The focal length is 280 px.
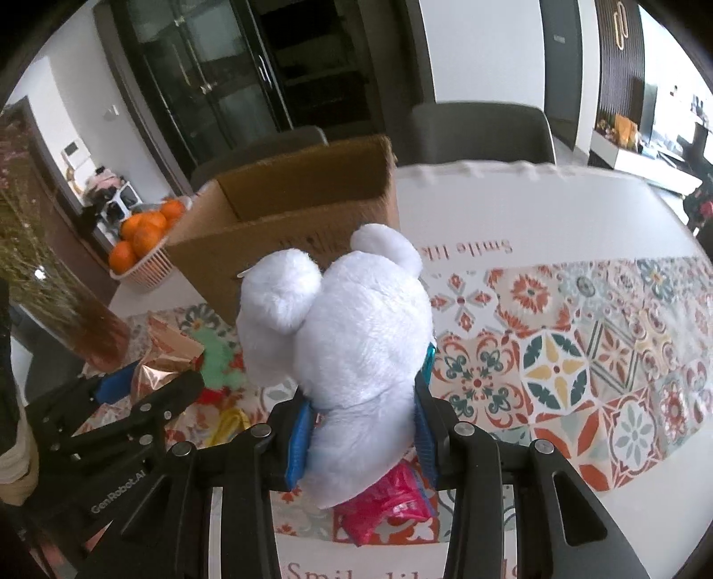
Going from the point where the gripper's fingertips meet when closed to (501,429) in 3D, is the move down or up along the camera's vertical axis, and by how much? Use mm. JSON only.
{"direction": "down", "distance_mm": 77}

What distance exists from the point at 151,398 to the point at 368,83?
63.45 inches

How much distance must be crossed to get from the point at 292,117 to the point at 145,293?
47.67 inches

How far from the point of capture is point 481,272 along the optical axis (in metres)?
0.32

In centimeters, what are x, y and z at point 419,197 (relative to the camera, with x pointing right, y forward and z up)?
(10.0, 43.4, 18.6)

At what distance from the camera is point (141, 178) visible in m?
1.20

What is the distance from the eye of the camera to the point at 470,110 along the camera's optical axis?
18.42 inches

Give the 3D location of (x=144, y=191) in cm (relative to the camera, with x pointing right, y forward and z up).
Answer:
(-143.7, 128.3, 76.5)

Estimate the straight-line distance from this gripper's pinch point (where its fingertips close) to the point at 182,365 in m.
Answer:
0.10

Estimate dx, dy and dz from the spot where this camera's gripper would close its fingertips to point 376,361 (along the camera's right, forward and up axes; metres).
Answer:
(0.004, -0.036, 0.017)

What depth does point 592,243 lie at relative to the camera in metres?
0.31

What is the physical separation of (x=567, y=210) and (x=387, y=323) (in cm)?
46.8

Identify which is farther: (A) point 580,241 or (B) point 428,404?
(A) point 580,241

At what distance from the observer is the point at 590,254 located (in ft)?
0.97

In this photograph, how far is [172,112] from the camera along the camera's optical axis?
100.5 centimetres

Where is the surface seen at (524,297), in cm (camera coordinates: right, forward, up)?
(19.4, 28.6, 1.1)

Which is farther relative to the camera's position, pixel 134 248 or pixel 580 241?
pixel 134 248

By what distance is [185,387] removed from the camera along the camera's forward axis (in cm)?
12.7

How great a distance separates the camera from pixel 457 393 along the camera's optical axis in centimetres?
24.4

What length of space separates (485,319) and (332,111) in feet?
10.44

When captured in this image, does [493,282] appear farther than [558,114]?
No

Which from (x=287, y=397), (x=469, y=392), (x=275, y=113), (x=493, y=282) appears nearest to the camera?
(x=469, y=392)

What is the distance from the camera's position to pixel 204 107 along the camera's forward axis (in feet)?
3.39

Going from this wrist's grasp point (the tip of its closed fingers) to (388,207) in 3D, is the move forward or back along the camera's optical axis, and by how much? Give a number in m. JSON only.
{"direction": "forward", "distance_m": 0.061}

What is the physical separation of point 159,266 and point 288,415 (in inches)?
20.76

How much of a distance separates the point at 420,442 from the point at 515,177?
1.755 feet

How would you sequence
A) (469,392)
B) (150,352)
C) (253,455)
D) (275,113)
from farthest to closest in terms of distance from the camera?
(275,113), (469,392), (150,352), (253,455)
